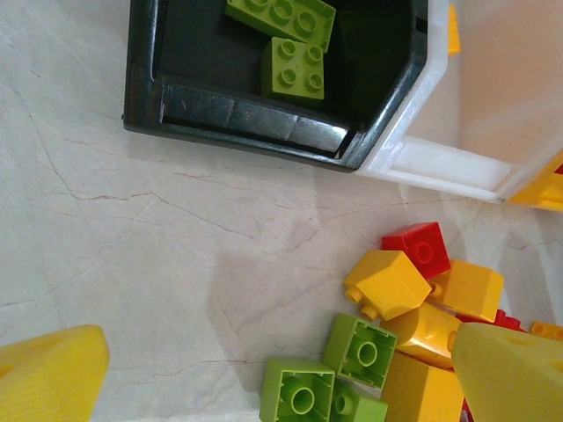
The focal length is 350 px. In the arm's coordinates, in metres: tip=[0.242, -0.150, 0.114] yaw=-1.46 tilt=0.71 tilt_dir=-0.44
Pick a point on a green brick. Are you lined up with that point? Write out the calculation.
Green brick: at (361, 347)
Going straight down, the gripper lands at: (201, 303)
Error right in the picture ≈ 0.084 m
Error up in the picture ≈ -0.026 m
Picture right, in the arm's axes = (cos(yaw), sin(yaw)) = (cos(-1.46), sin(-1.46)) = (0.111, -0.994)
Picture up, in the arm's axes = (-sin(yaw), cos(yaw)) = (0.994, 0.111)
Move = error right × picture right + error up × picture up = 0.084 × (0.111, -0.994) + (-0.026) × (0.994, 0.111) = (-0.017, -0.086) m
Target = tip + move = (0.242, -0.150) + (-0.017, -0.086) = (0.225, -0.236) m
Length of the move = √((-0.017)² + (-0.086)²) = 0.088 m
Lined up (within 0.02 m)? 0.088 ≥ 0.02, so no
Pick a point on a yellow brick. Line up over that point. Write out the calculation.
Yellow brick: at (383, 281)
Going straight down, the gripper lands at: (201, 303)
Error right in the picture ≈ 0.097 m
Error up in the picture ≈ 0.009 m
Picture right, in the arm's axes = (cos(yaw), sin(yaw)) = (cos(-1.46), sin(-1.46)) = (0.111, -0.994)
Picture up, in the arm's axes = (-sin(yaw), cos(yaw)) = (0.994, 0.111)
Move = error right × picture right + error up × picture up = 0.097 × (0.111, -0.994) + 0.009 × (0.994, 0.111) = (0.020, -0.095) m
Target = tip + move = (0.242, -0.150) + (0.020, -0.095) = (0.262, -0.245) m
Length of the move = √(0.020² + (-0.095)²) = 0.097 m
Already lined up (within 0.02 m)? 0.097 ≥ 0.02, so no
